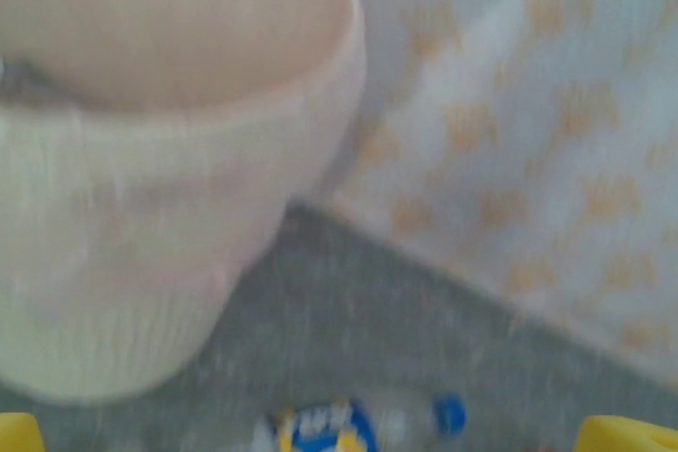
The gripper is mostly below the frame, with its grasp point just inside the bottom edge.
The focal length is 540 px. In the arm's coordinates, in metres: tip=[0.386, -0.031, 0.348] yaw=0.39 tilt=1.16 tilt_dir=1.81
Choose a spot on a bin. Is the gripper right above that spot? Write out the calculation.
Bin: at (78, 324)
Where the gripper would land: below the image
Gap right in the image: about -0.066 m
Gap up in the image: about 0.114 m
Image right, in the arm's axes = (cos(yaw), sin(yaw)) = (cos(0.39), sin(0.39)) = (0.925, 0.380)
Image up, in the arm's axes = (-sin(yaw), cos(yaw)) = (-0.380, 0.925)
Move = gap right * image right + gap up * image up = -0.066 * (0.925, 0.380) + 0.114 * (-0.380, 0.925) = (-0.104, 0.080) m
Target = tip + move = (0.386, -0.031) + (-0.104, 0.080) = (0.282, 0.049) m
Distance to move = sqrt((-0.104)^2 + 0.080^2) = 0.131 m
Lined up (within 0.02 m)? 0.131 >= 0.02, so no
